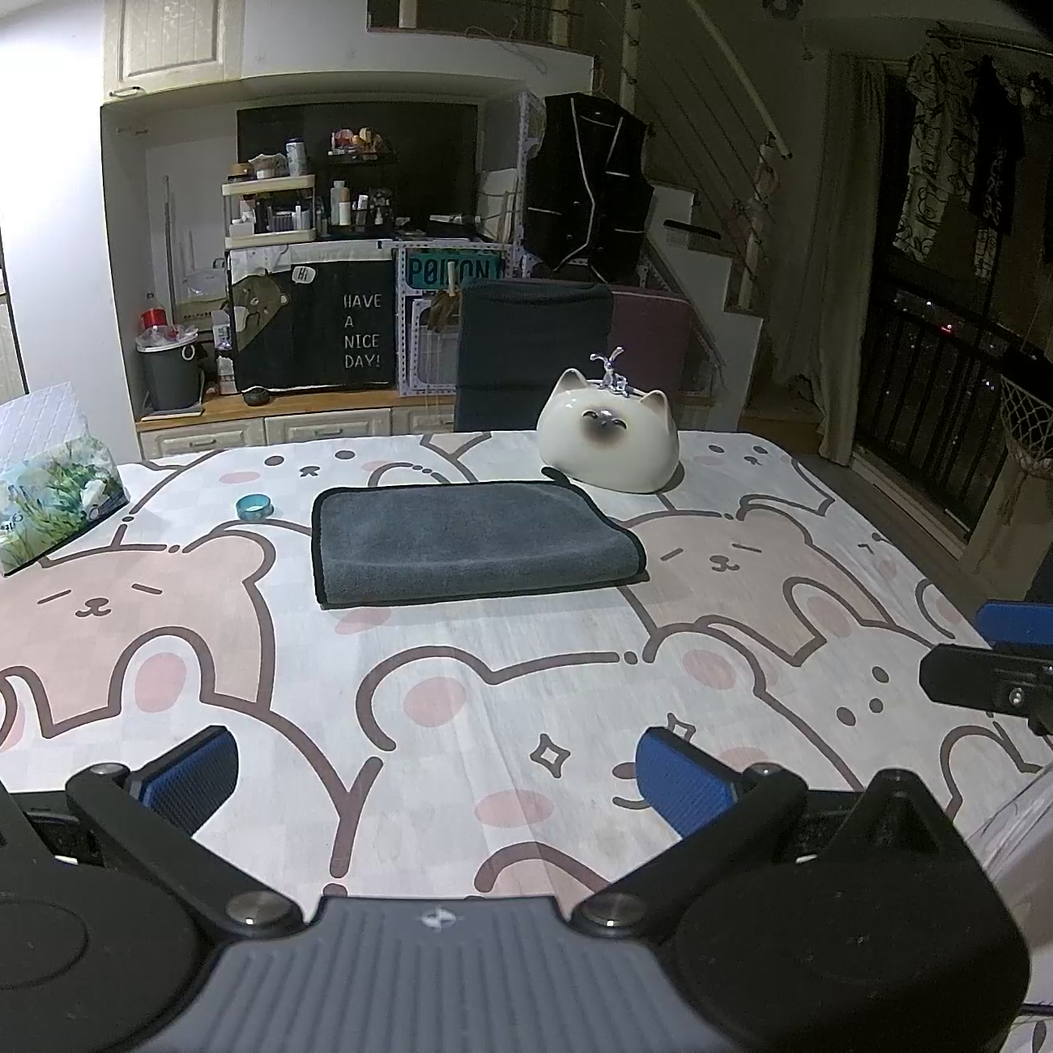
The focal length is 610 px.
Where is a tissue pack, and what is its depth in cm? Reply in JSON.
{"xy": [44, 499], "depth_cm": 54.7}
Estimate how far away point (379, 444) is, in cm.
76.3
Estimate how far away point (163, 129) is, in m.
1.72
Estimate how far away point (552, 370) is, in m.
1.39
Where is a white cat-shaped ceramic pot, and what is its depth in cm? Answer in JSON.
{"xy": [607, 436], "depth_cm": 65.9}
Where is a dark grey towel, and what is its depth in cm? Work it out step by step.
Pixel: (462, 539)
Endpoints: (311, 549), (630, 533)
Size in pixels = sqrt((630 - 311)^2 + (549 - 533)^2) = 319 px
Physical size: about 30.3 cm
Distance from the camera = focal length * physical size / size in pixels = 610 * 30.3 / 319 = 57.9 cm
